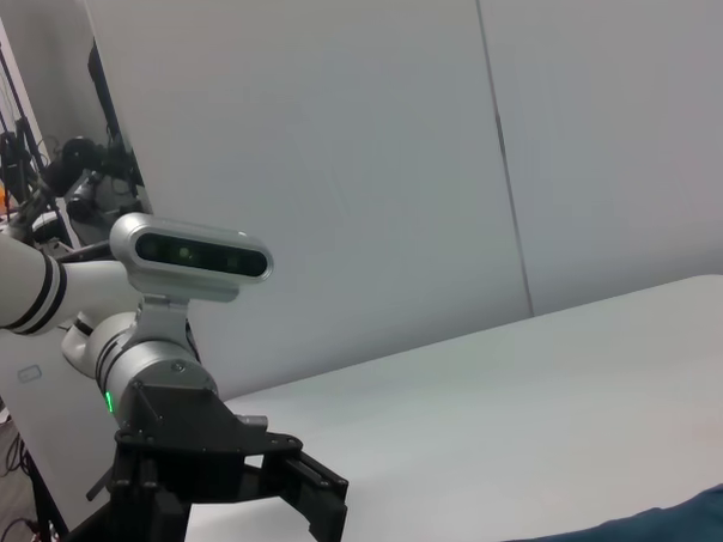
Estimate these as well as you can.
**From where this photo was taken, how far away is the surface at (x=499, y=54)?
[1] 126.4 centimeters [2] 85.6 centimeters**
[2] 85.6 centimeters

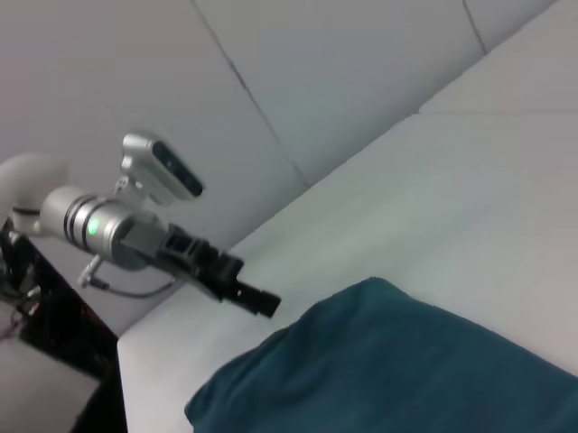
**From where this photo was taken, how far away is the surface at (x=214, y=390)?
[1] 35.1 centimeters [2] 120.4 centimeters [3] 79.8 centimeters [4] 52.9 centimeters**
[4] 52.9 centimeters

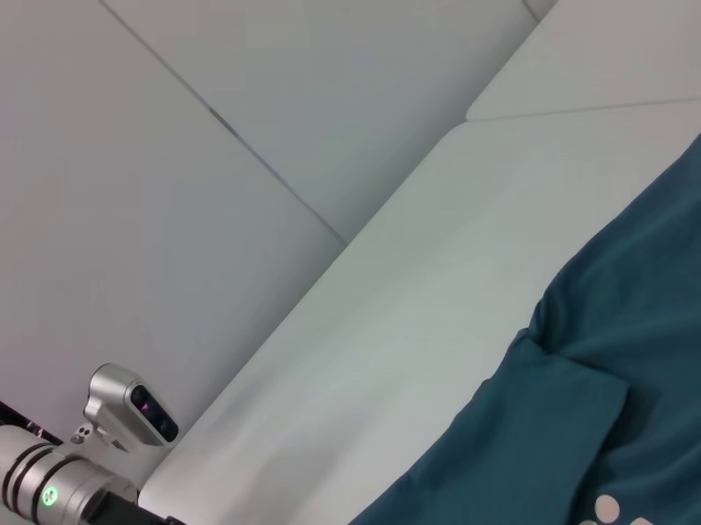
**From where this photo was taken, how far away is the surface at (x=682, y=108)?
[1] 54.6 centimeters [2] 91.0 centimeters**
[1] 54.6 centimeters

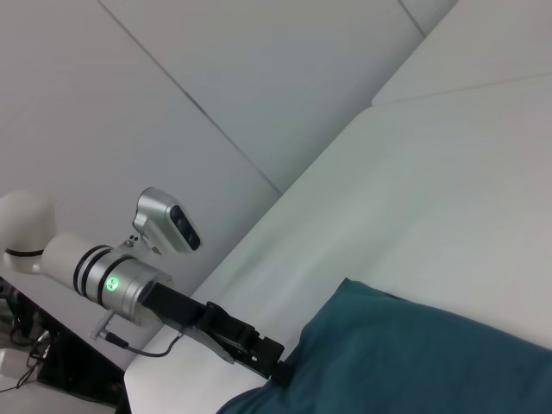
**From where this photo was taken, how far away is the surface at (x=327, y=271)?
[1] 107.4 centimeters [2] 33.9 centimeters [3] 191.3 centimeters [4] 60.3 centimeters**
[4] 60.3 centimeters

